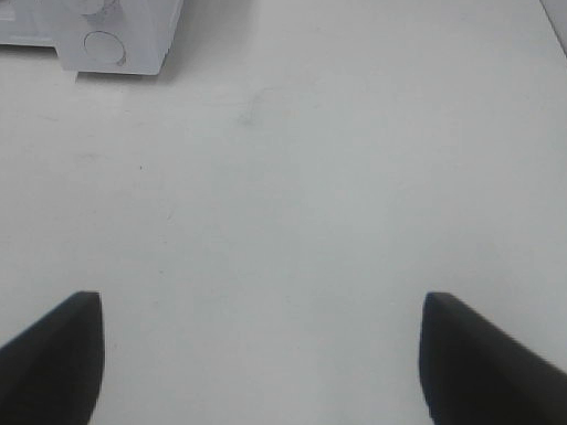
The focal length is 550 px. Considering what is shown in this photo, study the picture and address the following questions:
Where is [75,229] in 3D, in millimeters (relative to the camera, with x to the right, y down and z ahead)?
(-158, 13, 418)

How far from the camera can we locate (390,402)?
345 mm

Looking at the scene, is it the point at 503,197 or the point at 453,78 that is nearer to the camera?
the point at 503,197

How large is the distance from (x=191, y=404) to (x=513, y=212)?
279 millimetres

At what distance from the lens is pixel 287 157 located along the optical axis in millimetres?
468

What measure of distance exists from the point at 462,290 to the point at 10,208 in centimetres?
34.5

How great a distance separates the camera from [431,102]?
0.52m

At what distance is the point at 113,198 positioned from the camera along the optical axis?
437 mm

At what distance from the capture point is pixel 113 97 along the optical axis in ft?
1.68

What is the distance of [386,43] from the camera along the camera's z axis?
22.48 inches

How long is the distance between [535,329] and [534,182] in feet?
0.44

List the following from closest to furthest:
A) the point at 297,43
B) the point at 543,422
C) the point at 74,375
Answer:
1. the point at 543,422
2. the point at 74,375
3. the point at 297,43

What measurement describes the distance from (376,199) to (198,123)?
6.82 inches

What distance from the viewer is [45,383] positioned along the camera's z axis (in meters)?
0.09

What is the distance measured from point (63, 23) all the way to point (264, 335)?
0.32 m

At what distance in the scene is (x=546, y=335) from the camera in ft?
1.23

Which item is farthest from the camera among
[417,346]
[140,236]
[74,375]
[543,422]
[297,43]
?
[297,43]

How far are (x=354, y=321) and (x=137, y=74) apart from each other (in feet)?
1.06

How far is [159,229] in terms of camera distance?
42.0 cm

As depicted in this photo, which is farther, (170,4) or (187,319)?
(170,4)

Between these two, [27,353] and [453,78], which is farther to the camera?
[453,78]

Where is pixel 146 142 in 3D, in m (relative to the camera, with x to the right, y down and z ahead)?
(-0.120, -0.061, 0.475)

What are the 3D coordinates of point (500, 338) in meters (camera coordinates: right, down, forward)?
(0.038, 0.022, 0.100)
